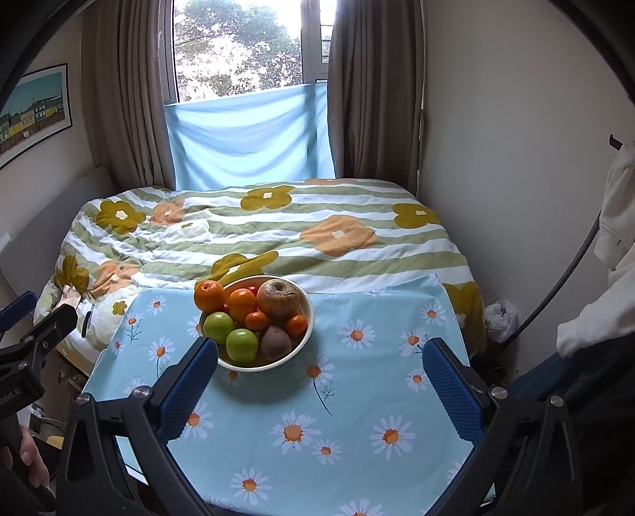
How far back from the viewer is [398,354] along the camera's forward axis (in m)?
0.365

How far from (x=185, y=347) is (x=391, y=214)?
953 mm

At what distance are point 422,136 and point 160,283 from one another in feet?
5.021

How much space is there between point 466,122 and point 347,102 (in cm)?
69.8

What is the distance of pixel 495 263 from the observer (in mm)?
774

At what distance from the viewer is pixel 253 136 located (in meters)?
1.363

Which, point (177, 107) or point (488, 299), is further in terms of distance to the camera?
point (177, 107)

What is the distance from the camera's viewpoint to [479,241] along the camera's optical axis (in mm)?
874

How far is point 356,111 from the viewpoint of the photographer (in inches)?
46.43

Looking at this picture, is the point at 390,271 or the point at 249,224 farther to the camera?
the point at 249,224

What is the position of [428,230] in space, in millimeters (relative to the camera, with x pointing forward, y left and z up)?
(887, -433, 161)

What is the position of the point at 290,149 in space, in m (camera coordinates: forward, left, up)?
(1.448, 0.180, 0.797)

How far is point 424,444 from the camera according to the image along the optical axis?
249mm

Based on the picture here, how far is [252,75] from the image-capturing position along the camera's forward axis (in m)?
1.121

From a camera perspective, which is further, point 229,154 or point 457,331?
point 229,154

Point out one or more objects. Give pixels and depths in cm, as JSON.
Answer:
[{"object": "flowered striped quilt", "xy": [278, 226], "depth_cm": 98.3}, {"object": "brown wrinkled apple", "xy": [278, 299], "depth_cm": 37.6}, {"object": "white bowl", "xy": [306, 303], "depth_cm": 41.1}, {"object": "blue daisy cloth", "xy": [357, 397], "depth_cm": 31.7}, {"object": "dark round fruit", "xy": [276, 341], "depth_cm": 34.4}]

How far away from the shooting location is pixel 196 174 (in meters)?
1.471

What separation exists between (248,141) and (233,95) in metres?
0.346
